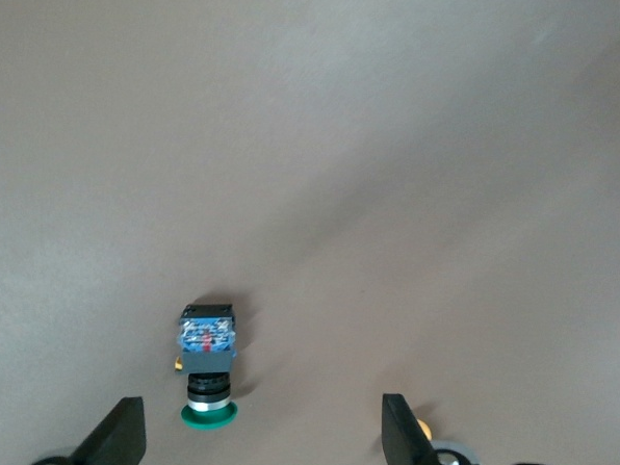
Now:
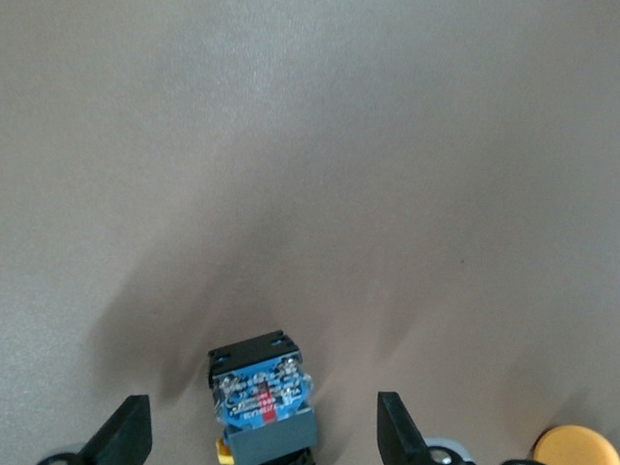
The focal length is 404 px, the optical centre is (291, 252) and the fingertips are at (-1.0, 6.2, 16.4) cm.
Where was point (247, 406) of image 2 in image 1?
[195, 340]
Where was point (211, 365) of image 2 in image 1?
[183, 312]
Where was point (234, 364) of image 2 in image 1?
[194, 315]
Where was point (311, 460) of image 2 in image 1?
[227, 381]
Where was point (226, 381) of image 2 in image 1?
[187, 323]
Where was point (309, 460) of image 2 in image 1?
[225, 381]
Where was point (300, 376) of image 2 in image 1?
[228, 331]
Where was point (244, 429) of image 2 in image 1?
[191, 351]
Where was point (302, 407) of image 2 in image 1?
[226, 349]
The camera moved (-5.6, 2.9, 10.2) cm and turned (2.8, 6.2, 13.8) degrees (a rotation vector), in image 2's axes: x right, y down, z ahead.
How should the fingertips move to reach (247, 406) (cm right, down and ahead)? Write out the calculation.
In image 1: (195, 340)
Lens distortion: small
With the camera's turn undone = (195, 340) rotated by (-2.8, -6.2, -13.8) degrees = (174, 390)
Shift in x = 174 − 247 = -73 px
Pixels from centre = 174 − 291 = -117 px
Depth = (focal length × move right − pixels from centre × move ahead) / shift = (404 × (-5.6) − (-117) × 10.2) / (-73) = (-2262.4 − (-1193.4)) / (-73) = -1069 / (-73) = 14.6 cm
Right of the camera = (x − centre x) × depth / focal length = (247 − 291) × 14.6 / 404 = -1.6 cm
Down from the camera = (y − centre y) × depth / focal length = (406 − 252) × 14.6 / 404 = 5.6 cm
Offset = (right, down, depth) − fingertips = (-1.6, 5.6, 14.6) − (-1.0, 6.2, 16.4) = (-0.6, -0.6, -1.8) cm
If I closed now, would that point be between the fingertips? yes
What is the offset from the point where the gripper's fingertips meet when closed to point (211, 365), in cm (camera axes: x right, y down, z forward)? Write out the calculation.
In image 1: (183, 312)
Lens distortion: small
With the camera's turn undone = (183, 312) rotated by (-2.8, -6.2, -13.8) degrees = (155, 365)
Shift in x = 155 − 211 = -56 px
Pixels from centre = 155 − 291 = -136 px
Depth = (focal length × move right − pixels from centre × move ahead) / shift = (404 × (-5.6) − (-136) × 10.2) / (-56) = (-2262.4 − (-1387.2)) / (-56) = -875.2 / (-56) = 15.6 cm
Right of the camera = (x − centre x) × depth / focal length = (211 − 291) × 15.6 / 404 = -3.1 cm
Down from the camera = (y − centre y) × depth / focal length = (365 − 252) × 15.6 / 404 = 4.4 cm
Offset = (right, down, depth) − fingertips = (-3.1, 4.4, 15.6) − (-1.0, 6.2, 16.4) = (-2.1, -1.8, -0.8) cm
If I closed now, would that point be between the fingertips? no
